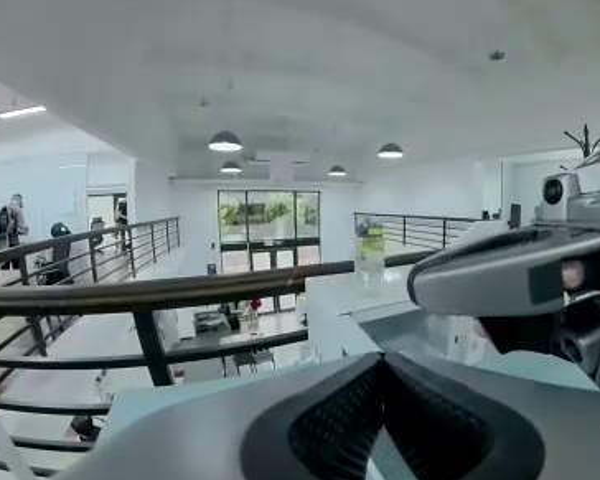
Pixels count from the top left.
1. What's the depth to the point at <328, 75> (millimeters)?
3791 mm.
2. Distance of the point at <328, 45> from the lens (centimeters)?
306.2 cm.
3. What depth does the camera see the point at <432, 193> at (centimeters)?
503.0 cm.
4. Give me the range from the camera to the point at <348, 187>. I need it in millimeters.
7361 mm.
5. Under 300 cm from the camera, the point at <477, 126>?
No.
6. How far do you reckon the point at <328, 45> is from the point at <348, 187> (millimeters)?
4613 mm.
